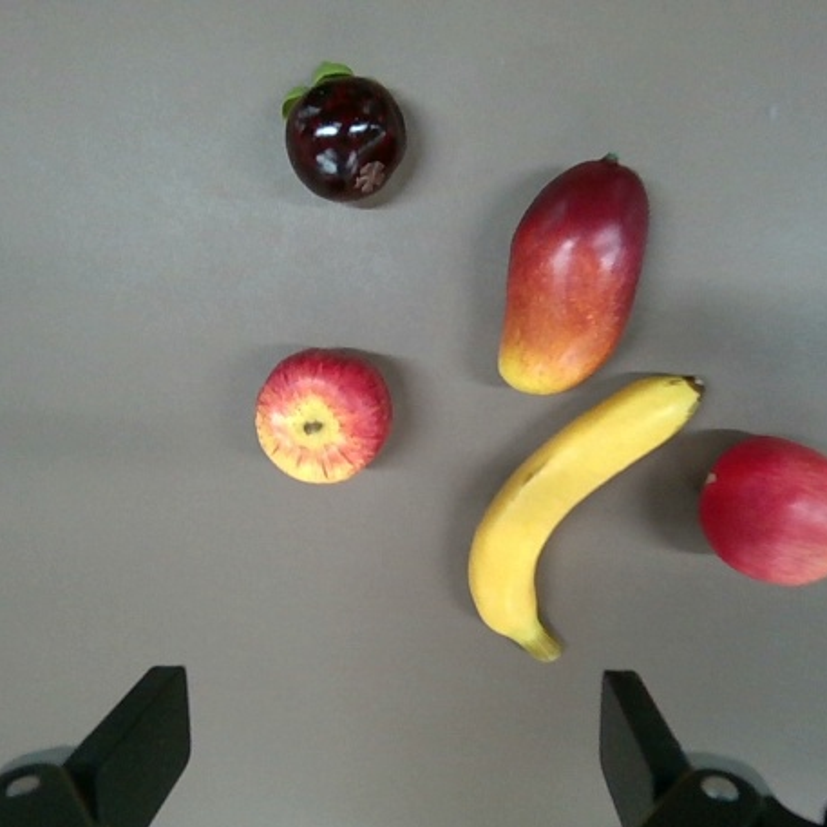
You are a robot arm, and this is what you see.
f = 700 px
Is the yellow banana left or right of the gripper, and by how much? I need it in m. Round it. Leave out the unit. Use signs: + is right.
0.08
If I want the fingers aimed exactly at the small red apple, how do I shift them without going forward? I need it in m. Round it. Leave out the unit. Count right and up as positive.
-0.05, 0.06
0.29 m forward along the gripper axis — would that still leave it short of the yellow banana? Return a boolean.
false
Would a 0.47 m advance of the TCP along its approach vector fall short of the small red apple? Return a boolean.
false
